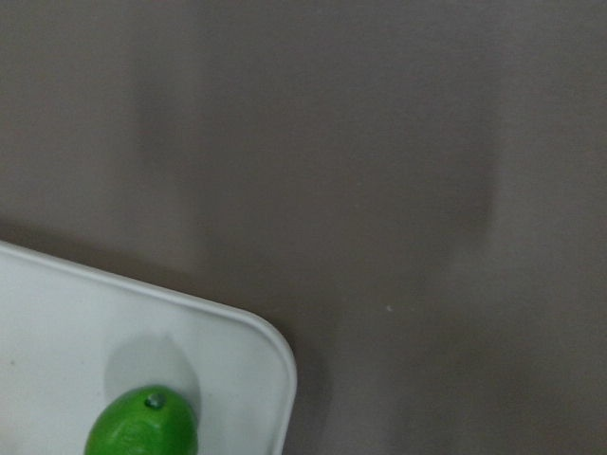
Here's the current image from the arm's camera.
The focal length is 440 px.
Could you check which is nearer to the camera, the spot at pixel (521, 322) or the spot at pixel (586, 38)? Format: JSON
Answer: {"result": "spot at pixel (586, 38)"}
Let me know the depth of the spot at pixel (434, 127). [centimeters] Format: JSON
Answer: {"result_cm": 19.1}
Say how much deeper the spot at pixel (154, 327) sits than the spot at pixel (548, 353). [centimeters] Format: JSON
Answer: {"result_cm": 3.8}
